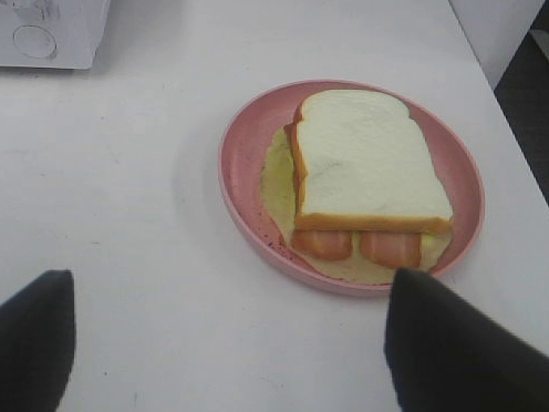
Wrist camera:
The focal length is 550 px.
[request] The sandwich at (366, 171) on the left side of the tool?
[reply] Nope
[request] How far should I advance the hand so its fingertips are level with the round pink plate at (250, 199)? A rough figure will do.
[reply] Around 29 cm
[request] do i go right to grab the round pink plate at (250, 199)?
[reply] Yep
